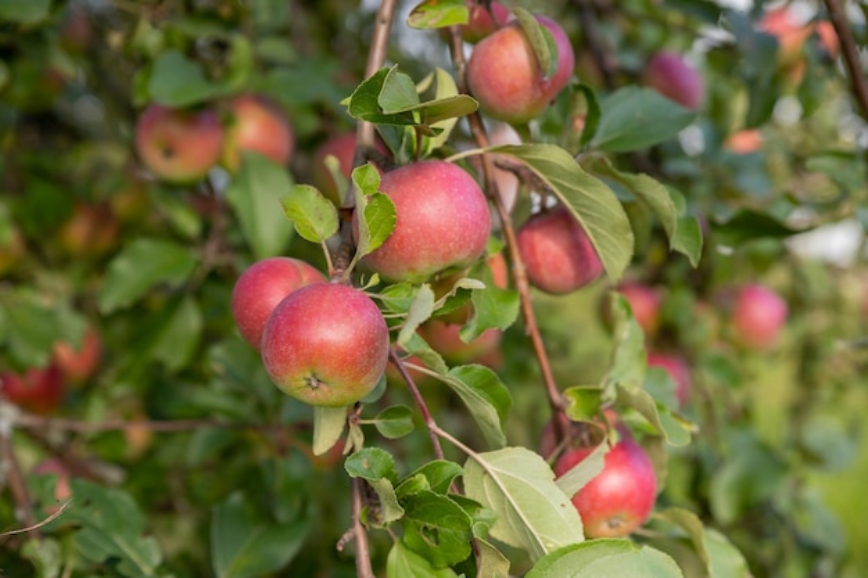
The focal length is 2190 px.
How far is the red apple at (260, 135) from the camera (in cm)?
153.5
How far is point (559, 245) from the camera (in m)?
1.222
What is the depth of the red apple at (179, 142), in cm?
149.1
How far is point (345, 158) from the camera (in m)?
1.511
